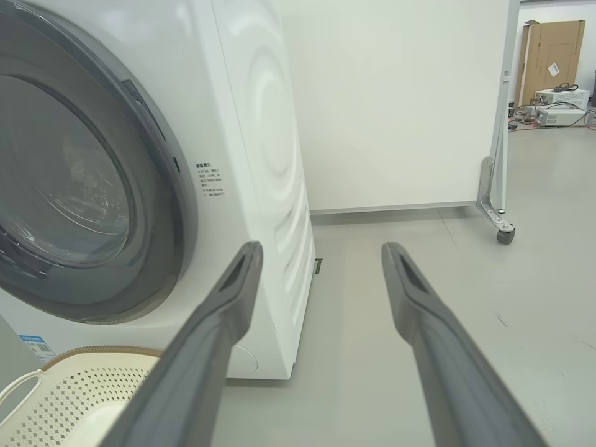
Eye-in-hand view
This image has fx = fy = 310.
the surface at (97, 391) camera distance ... 59.1 cm
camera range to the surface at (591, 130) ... 186.3 cm
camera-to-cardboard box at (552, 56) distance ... 221.6 cm
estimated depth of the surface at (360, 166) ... 102.2 cm
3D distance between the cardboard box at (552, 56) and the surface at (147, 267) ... 306.0 cm
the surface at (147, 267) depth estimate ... 44.5 cm
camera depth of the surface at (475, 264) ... 84.9 cm
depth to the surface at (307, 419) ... 52.7 cm
